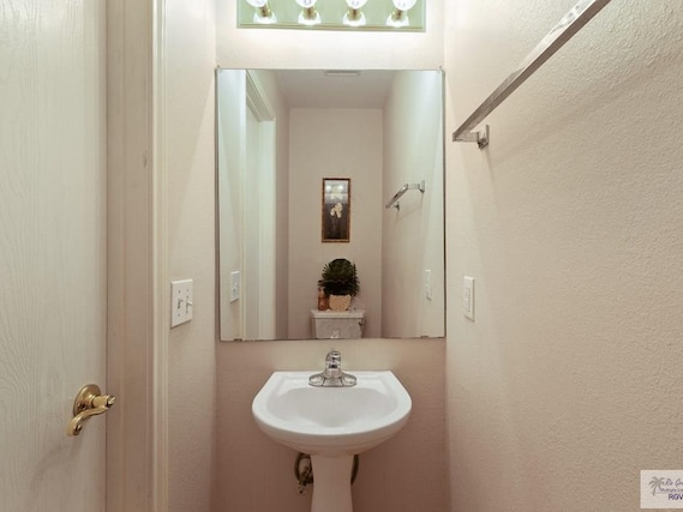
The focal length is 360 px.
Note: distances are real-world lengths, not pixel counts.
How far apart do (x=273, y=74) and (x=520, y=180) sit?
3.18 feet

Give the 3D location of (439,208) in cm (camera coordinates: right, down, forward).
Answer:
(36, -18, 129)

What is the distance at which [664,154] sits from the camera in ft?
1.41

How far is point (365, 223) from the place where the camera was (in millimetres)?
1332

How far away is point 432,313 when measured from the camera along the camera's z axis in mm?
1289

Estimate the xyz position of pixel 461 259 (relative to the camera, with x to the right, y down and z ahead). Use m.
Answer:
(0.38, 0.01, 1.13)

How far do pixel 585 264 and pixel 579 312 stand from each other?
0.08m

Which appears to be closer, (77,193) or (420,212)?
(77,193)

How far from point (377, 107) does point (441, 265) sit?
63 centimetres

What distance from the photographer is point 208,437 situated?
46.9 inches

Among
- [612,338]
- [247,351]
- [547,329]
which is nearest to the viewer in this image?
[612,338]

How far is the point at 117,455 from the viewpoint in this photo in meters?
0.77

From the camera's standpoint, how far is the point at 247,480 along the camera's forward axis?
1279 mm

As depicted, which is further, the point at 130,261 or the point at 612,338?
the point at 130,261

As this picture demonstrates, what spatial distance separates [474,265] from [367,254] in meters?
0.43

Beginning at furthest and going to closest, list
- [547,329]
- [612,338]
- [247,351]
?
1. [247,351]
2. [547,329]
3. [612,338]

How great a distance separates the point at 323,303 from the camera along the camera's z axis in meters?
1.33

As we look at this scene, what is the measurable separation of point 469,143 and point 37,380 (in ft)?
3.71

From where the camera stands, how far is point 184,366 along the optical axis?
3.32 feet

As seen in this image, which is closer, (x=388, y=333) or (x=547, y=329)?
(x=547, y=329)

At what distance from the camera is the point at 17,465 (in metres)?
0.56

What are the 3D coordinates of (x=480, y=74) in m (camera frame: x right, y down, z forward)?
(0.38, -0.49, 0.96)

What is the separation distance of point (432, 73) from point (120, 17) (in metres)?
0.97
